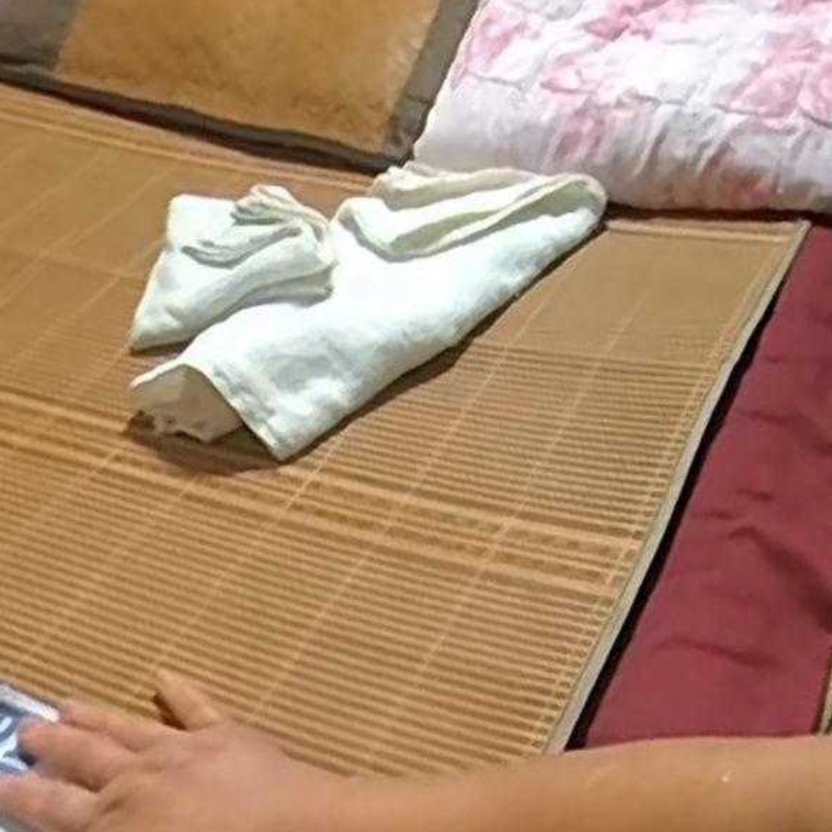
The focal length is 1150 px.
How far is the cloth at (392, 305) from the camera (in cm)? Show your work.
Edge pixels: (139, 300), (589, 237)
True span ~ 33.4 cm
Span in the image = sqrt((589 - 139)**2 + (300 - 237)**2) = 454 px
Depth = focal length * true span / span in the image = 1150 * 33.4 / 454 = 84.6 cm
